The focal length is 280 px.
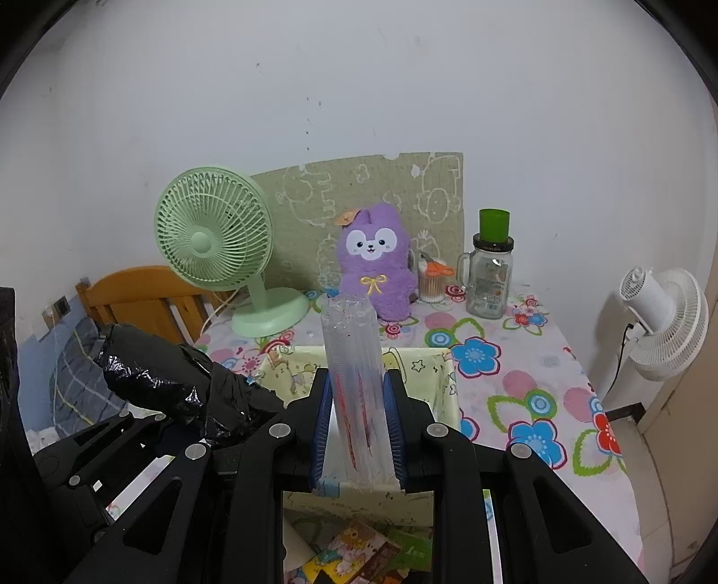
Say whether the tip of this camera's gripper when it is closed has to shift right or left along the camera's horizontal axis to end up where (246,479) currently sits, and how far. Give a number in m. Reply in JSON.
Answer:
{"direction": "left", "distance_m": 0.029}

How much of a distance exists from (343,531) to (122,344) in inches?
8.56

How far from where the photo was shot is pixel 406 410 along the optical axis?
90 mm

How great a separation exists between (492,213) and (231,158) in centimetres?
54.2

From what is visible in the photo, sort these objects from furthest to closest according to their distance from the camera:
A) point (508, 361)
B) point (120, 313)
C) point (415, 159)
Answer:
1. point (120, 313)
2. point (415, 159)
3. point (508, 361)

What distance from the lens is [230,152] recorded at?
0.498m

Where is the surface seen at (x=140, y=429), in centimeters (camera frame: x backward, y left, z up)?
(-9.5, 10.6, -6.0)

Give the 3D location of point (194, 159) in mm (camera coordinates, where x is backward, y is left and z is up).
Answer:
(-509, 387, 354)

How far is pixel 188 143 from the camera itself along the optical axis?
487 mm

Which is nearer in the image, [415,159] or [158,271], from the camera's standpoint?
[415,159]

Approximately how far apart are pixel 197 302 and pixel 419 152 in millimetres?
685

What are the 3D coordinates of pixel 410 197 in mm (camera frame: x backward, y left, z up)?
(-512, -107, 218)

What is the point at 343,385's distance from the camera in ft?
0.364

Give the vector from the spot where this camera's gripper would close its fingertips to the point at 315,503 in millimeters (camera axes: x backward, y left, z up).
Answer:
(-50, 34, -120)

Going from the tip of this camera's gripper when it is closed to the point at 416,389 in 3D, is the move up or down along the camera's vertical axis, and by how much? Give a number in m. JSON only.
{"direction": "down", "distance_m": 0.053}

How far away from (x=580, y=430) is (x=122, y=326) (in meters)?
0.430

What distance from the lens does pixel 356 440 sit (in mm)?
118

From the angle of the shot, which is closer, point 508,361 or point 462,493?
point 462,493

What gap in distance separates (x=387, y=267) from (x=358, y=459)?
38.4 centimetres

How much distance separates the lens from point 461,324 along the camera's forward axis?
45.8 cm

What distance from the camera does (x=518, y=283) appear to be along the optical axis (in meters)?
0.549

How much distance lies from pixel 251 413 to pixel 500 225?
0.421 meters

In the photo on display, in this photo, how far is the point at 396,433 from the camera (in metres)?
0.084

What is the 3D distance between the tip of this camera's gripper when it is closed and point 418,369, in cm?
16.2

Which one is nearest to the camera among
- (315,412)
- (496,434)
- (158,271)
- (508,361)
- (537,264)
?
(315,412)

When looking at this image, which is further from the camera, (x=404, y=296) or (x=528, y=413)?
(x=404, y=296)

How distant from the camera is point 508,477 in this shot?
0.058 metres
